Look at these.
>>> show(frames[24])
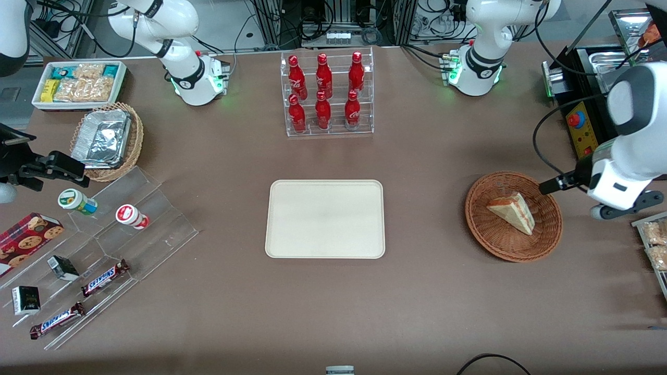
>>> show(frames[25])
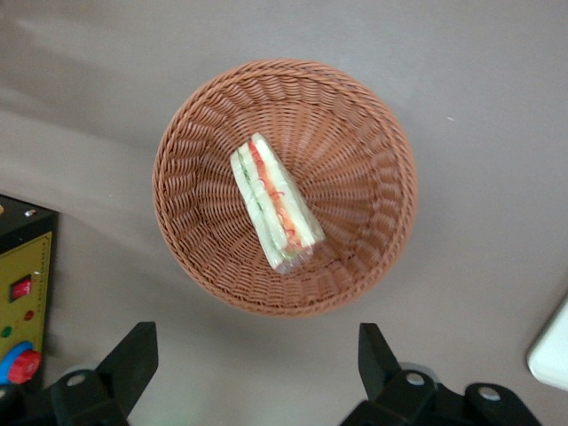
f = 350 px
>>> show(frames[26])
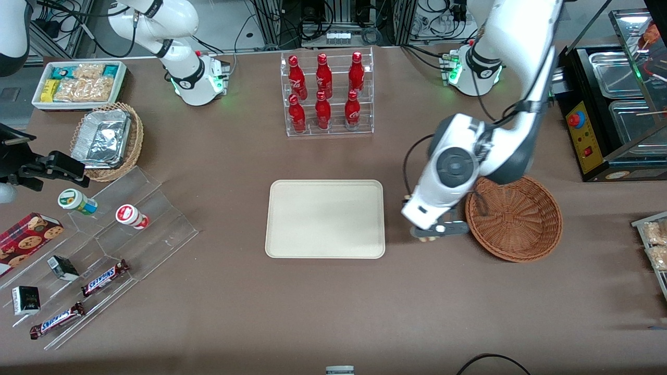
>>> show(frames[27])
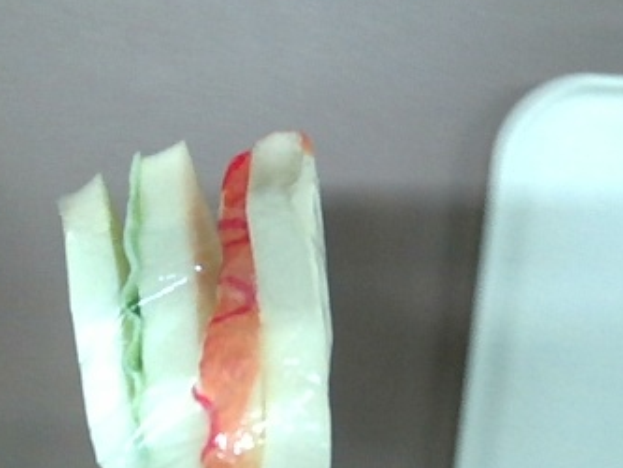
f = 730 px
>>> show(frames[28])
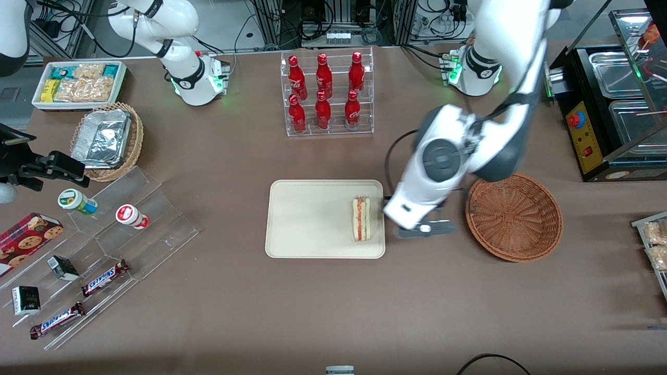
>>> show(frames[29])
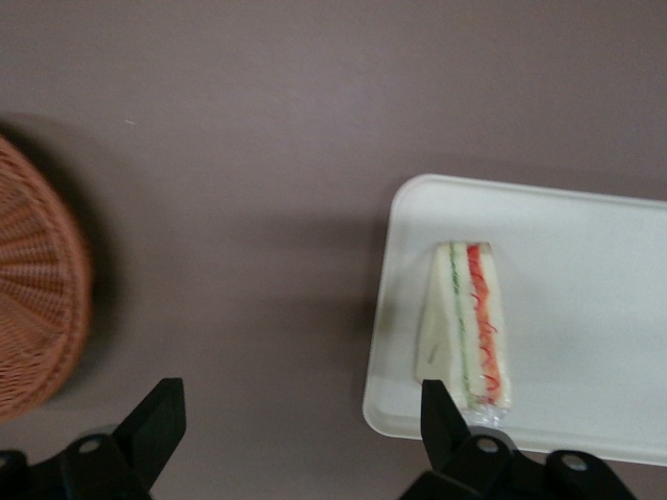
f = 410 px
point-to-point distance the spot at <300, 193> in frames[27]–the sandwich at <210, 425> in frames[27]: 4.9 cm
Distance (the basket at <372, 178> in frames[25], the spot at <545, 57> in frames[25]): 22.1 cm
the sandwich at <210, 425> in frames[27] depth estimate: 11.6 cm
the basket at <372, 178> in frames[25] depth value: 40.8 cm
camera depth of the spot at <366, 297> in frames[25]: 47.0 cm
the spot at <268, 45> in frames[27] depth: 29.9 cm
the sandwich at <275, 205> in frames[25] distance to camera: 33.8 cm
